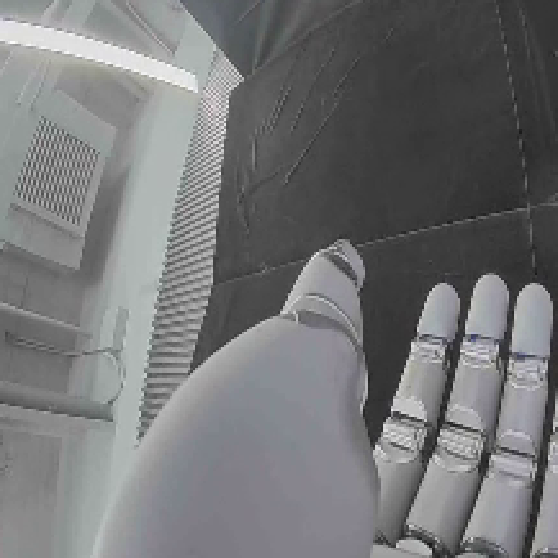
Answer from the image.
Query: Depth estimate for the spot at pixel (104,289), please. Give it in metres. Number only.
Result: 2.13
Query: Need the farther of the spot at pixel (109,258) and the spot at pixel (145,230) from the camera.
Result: spot at pixel (109,258)
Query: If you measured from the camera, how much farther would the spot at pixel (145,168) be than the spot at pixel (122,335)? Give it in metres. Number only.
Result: 0.58
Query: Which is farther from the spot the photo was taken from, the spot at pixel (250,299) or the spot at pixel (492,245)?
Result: spot at pixel (250,299)
